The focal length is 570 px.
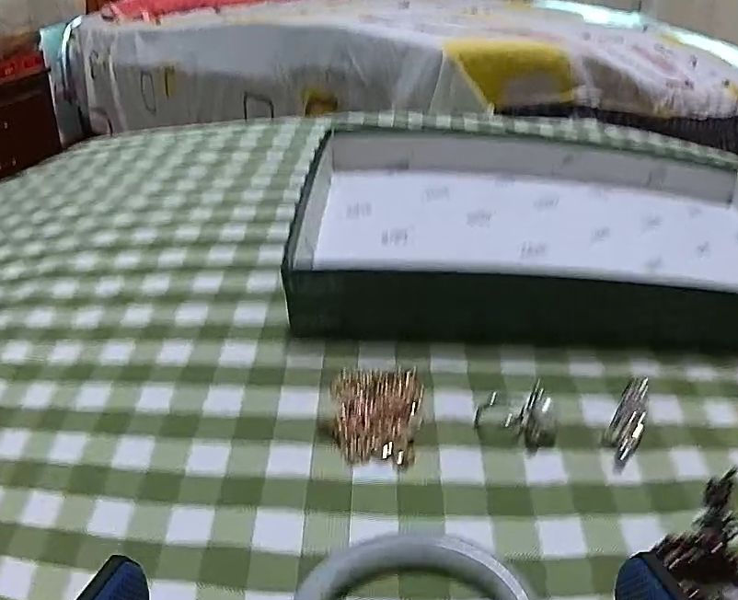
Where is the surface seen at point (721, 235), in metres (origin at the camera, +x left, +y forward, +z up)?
(-0.250, 0.350, 0.057)

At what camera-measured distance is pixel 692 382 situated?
0.713 feet

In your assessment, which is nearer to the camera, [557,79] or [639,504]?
[639,504]

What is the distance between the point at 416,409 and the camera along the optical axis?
20.4 centimetres

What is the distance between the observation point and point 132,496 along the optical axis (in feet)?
0.554

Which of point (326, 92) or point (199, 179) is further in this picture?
point (326, 92)

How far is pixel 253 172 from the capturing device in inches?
16.46

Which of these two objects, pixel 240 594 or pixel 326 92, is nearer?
pixel 240 594

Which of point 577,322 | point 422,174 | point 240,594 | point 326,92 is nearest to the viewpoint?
point 240,594

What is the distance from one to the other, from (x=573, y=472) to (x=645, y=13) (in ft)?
6.558

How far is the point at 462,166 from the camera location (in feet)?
1.328

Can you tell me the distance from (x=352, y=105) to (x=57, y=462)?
644 mm

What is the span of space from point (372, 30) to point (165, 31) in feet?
2.494

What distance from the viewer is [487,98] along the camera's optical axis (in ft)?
2.113

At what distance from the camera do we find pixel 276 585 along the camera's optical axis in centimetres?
14.3

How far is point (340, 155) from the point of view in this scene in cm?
40.4

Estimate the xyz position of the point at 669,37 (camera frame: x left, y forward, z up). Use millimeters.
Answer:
(-917, 1474, 874)

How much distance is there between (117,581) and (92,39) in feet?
6.678

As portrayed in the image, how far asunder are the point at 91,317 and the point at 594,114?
74.8 cm

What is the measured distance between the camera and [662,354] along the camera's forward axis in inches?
9.15

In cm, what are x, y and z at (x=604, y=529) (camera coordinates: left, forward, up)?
(-7.5, 15.7, -7.0)

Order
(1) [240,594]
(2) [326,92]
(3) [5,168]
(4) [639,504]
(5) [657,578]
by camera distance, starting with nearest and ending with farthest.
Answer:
(5) [657,578] < (1) [240,594] < (4) [639,504] < (2) [326,92] < (3) [5,168]

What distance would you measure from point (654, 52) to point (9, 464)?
1399 mm
